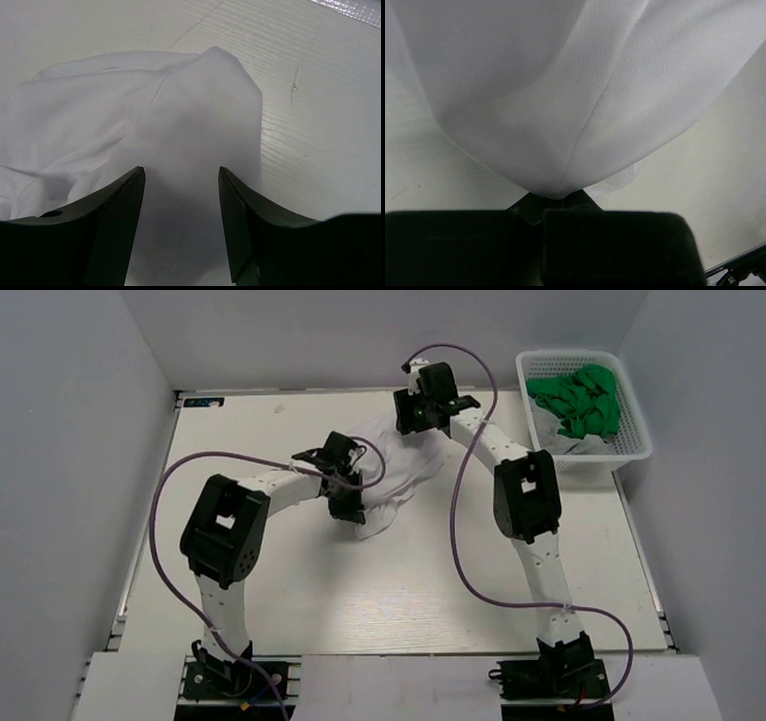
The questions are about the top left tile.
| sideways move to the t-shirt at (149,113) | 2.6 centimetres left |
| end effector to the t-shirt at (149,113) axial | 5.3 centimetres |
